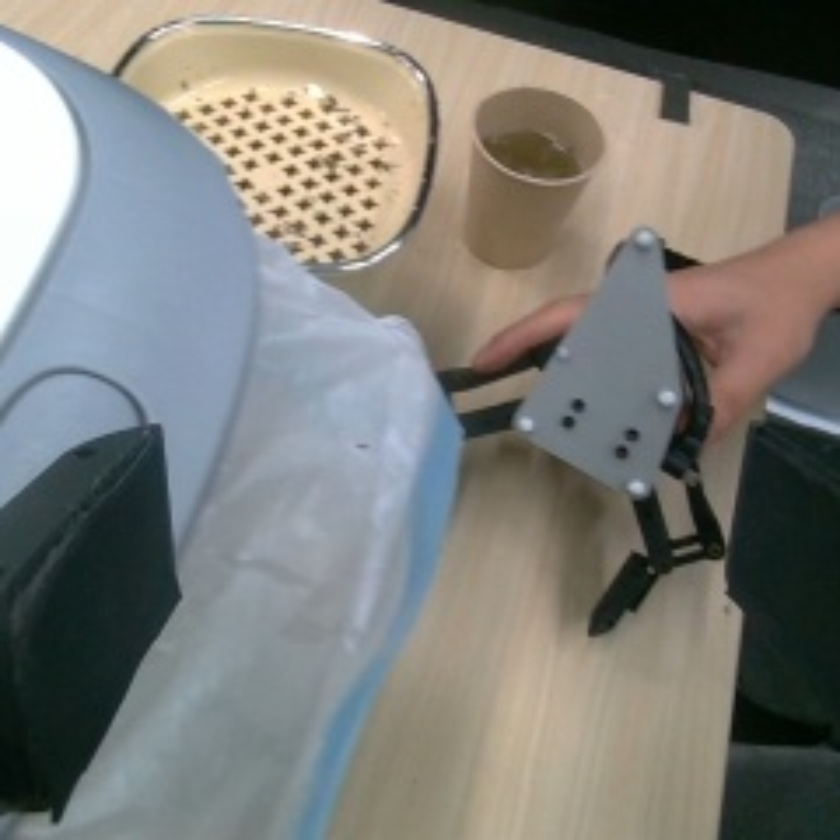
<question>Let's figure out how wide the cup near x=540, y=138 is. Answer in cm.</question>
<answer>6.0 centimetres.</answer>
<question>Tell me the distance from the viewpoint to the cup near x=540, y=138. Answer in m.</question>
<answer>0.432 metres.</answer>
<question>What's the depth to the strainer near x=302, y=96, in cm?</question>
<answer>36.5 centimetres.</answer>
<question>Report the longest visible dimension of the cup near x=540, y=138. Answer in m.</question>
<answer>0.093 metres.</answer>
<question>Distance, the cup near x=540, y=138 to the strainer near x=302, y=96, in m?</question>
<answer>0.145 metres.</answer>
